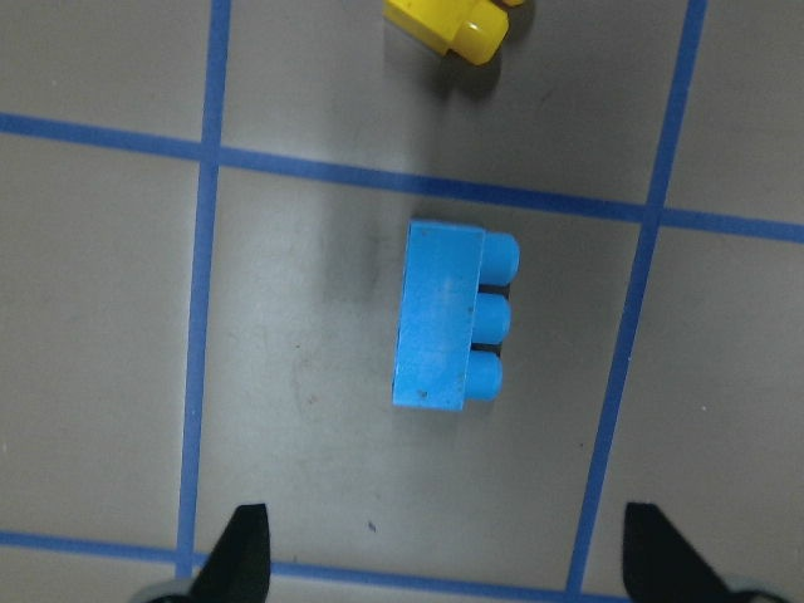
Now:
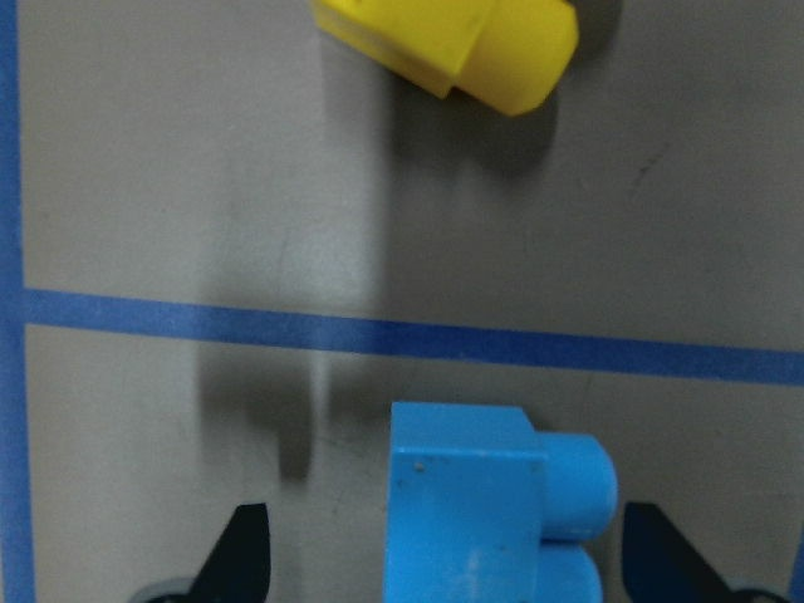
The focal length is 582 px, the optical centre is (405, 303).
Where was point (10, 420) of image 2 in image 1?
[206, 218]
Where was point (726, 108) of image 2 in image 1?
[586, 69]
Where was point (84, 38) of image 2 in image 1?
[264, 15]
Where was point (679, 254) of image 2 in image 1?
[561, 144]
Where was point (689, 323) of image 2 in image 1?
[565, 182]
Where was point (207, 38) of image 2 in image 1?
[327, 19]
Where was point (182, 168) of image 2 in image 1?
[309, 86]
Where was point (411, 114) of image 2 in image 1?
[427, 64]
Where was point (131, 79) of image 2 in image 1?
[286, 38]
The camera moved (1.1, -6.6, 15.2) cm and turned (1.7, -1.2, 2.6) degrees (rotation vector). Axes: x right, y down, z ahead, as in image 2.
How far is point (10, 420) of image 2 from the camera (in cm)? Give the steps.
Match in image 1: (206, 218)
Lens distortion: small
Without the rotation = (206, 218) rotated by (-1.7, 1.2, -2.6) degrees = (217, 245)
Parallax in x = 217 - 10 = 207 px
Pixels from centre = 217 - 405 = -188 px
Depth = (focal length · move right - pixels from centre · move ahead) / parallax = (582 · 1.1 - (-188) · 15.2) / 207 = (640.2 - (-2857.6)) / 207 = 3497.8 / 207 = 16.9 cm
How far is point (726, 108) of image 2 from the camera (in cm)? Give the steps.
Match in image 1: (586, 69)
Lens distortion: small
Without the rotation = (586, 69) rotated by (-1.7, 1.2, -2.6) degrees = (587, 79)
Parallax in x = 587 - 726 = -139 px
Pixels from centre = 587 - 405 = 182 px
Depth = (focal length · move right - pixels from centre · move ahead) / parallax = (582 · 1.1 - 182 · 15.2) / (-139) = (640.2 - 2766.4) / (-139) = -2126.2 / (-139) = 15.3 cm
